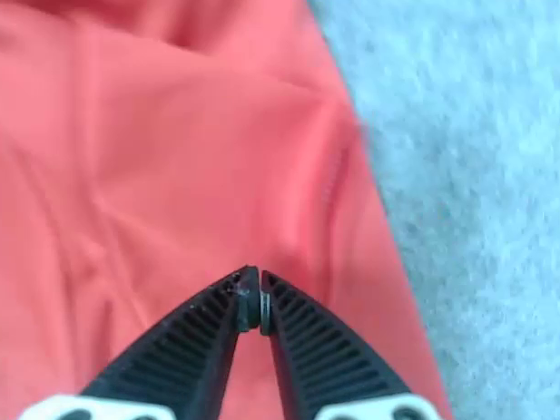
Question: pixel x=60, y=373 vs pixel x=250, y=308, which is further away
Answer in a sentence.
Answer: Of pixel x=60, y=373 and pixel x=250, y=308, the one with the larger depth is pixel x=60, y=373.

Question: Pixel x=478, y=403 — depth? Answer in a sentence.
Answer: The depth of pixel x=478, y=403 is 186 millimetres.

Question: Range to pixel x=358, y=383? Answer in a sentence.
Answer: Pixel x=358, y=383 lies at roughly 84 millimetres from the camera.

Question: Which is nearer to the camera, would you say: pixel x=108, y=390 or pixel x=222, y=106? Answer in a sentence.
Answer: Measured from the camera, the closer of pixel x=108, y=390 and pixel x=222, y=106 is pixel x=108, y=390.

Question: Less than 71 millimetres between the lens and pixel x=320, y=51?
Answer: No.

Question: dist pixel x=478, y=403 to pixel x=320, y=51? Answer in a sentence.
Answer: Taking depth into account, pixel x=478, y=403 and pixel x=320, y=51 are 168 millimetres apart.

